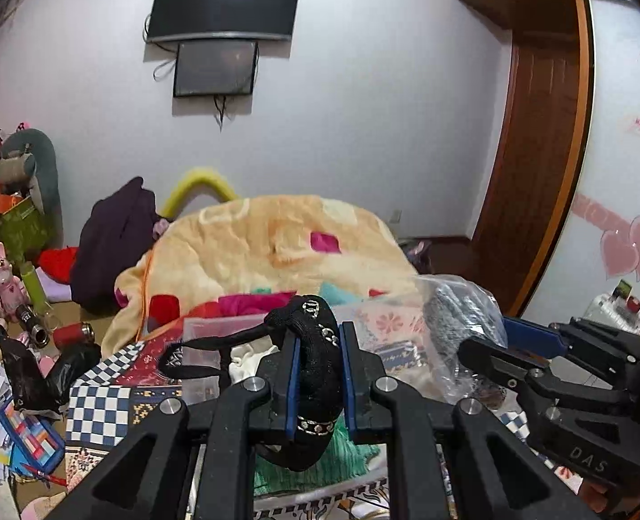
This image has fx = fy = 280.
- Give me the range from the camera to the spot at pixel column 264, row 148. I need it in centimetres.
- 138.8 cm
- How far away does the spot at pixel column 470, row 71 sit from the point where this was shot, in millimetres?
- 1458 mm
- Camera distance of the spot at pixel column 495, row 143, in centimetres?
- 180.7 cm
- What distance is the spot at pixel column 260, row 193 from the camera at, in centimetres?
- 150.9 cm
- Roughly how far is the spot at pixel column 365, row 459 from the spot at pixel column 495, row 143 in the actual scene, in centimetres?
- 244.8 cm
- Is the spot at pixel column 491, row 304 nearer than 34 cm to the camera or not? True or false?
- True
